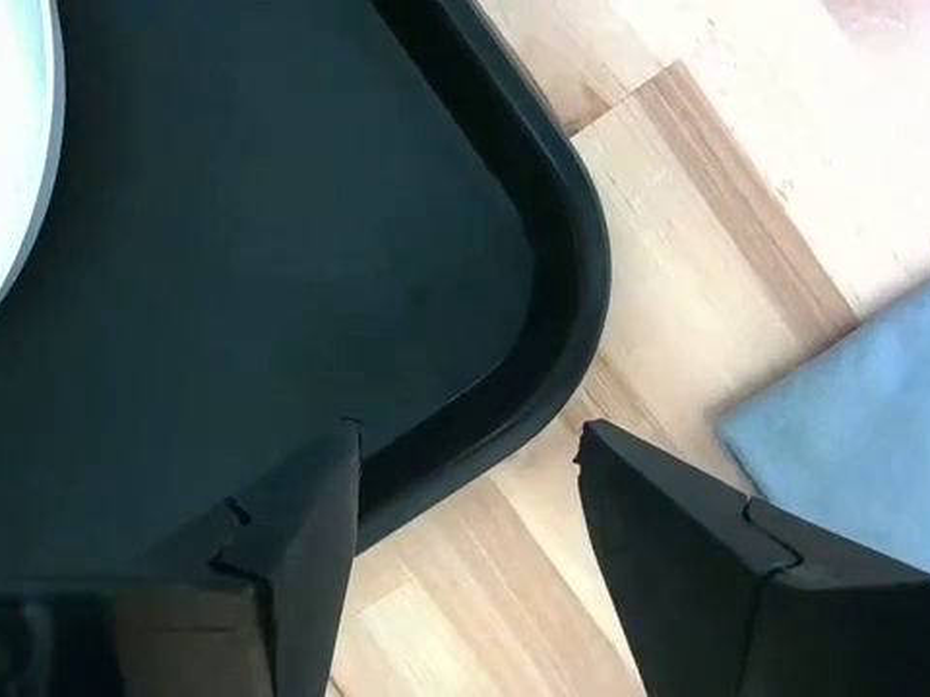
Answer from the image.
Query: Exercise: find the lateral displacement from the fingertips to the tray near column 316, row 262.
Result: 4.8 centimetres left
Query: how far forward along the gripper's pointing direction is the tray relative to the finger tips
Result: about 11.9 centimetres
